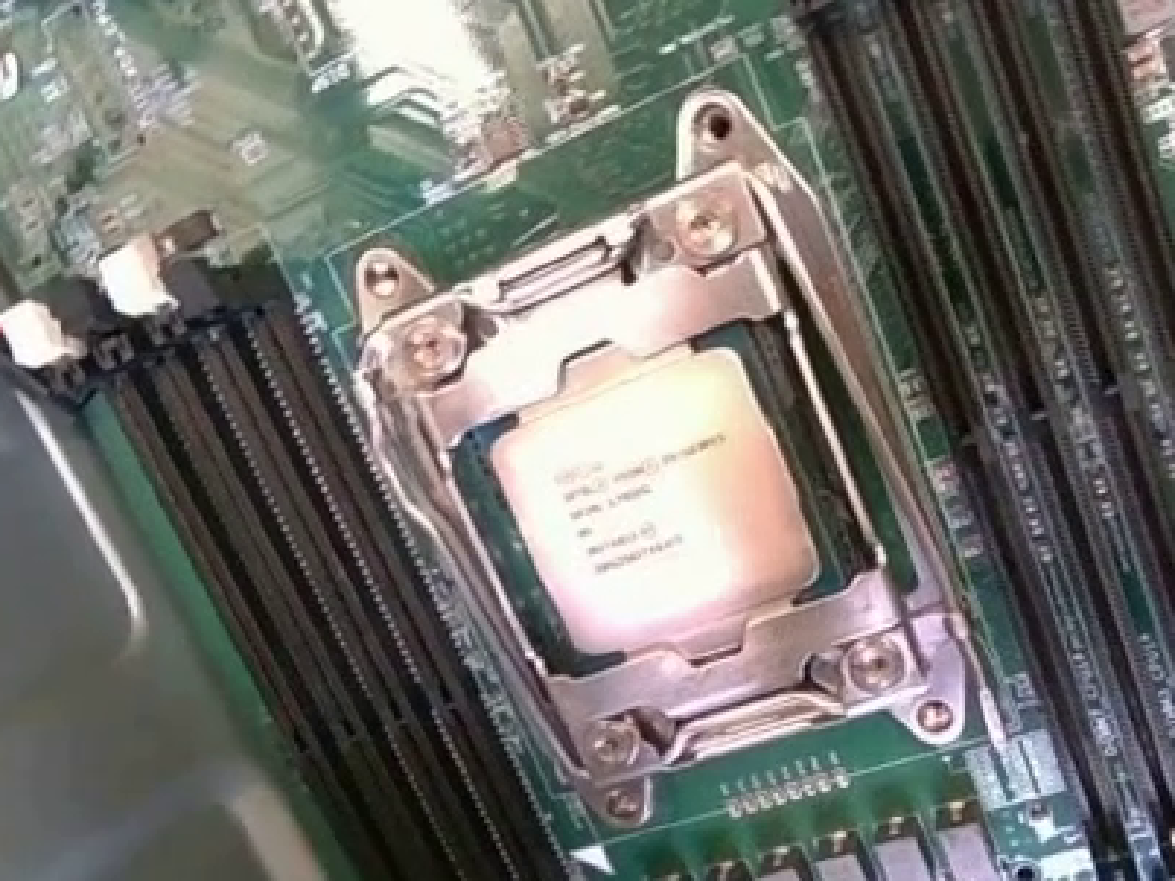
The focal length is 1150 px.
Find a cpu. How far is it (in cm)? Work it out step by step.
Location: (660, 506)
Endpoints: (603, 381), (711, 630)
Size in the image = sqrt((711 - 603)**2 + (630 - 381)**2) = 271 px
Physical size ~ 4.1 cm
Depth = focal length * physical size / size in the image = 1150 * 4.1 / 271 = 17.4 cm
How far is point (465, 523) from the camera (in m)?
0.186
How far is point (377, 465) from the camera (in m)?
0.189
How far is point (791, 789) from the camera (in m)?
0.194
